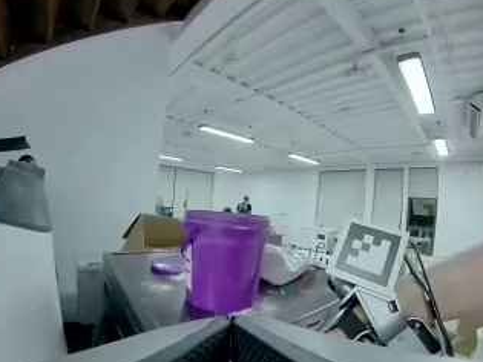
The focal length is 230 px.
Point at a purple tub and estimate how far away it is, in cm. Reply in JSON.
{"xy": [224, 259], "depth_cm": 36.7}
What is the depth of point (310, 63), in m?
2.239
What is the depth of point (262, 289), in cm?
49.6
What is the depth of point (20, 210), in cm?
28.4
